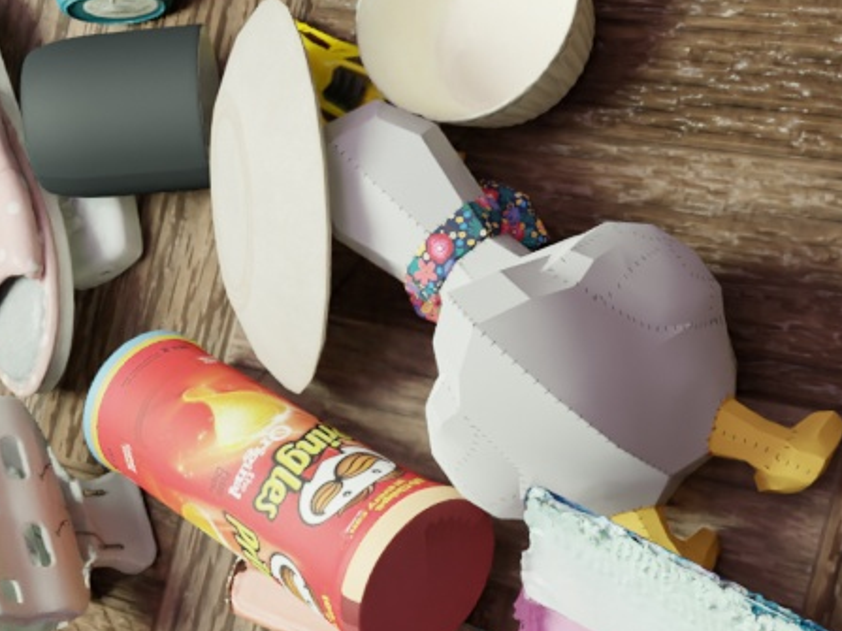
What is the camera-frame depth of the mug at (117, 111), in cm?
92.8
